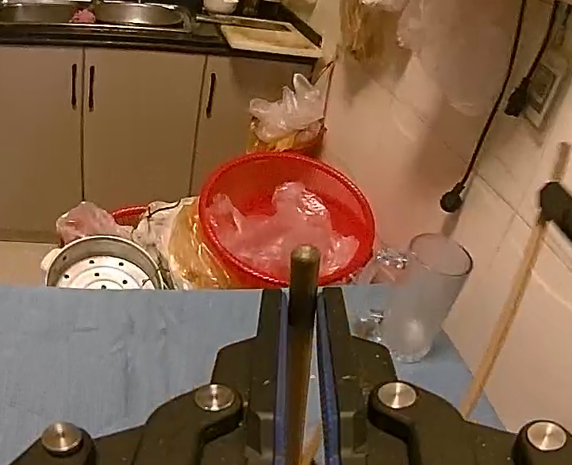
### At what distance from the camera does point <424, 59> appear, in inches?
About 25.9 inches.

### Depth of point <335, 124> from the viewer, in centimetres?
About 129.2 centimetres.

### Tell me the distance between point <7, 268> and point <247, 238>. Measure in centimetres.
About 112.3 centimetres.

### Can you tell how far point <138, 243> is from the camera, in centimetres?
About 93.3 centimetres.

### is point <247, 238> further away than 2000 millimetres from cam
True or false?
False.

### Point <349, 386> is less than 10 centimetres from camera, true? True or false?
True.

